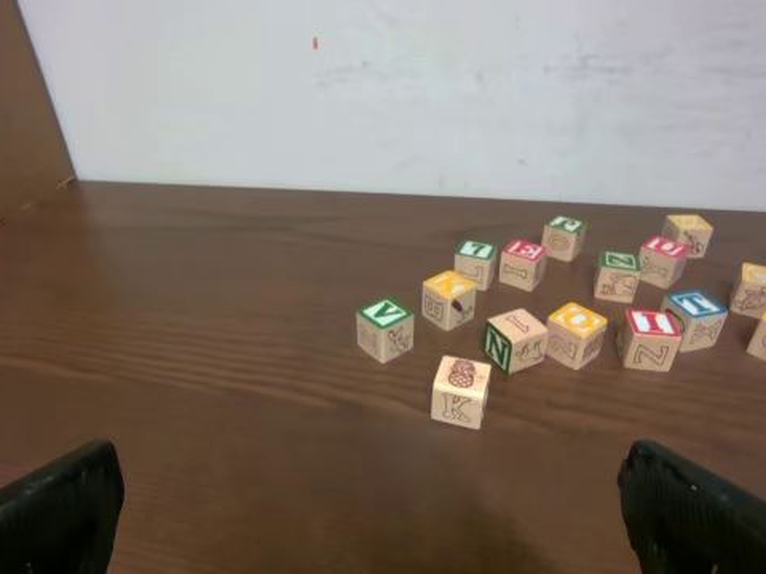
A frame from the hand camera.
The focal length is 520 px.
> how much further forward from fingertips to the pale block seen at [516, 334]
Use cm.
22.2 centimeters
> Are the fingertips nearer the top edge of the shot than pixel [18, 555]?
yes
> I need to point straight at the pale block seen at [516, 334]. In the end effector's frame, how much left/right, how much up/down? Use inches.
right 3.9 inches, down 4.2 inches
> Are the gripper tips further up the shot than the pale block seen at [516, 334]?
no
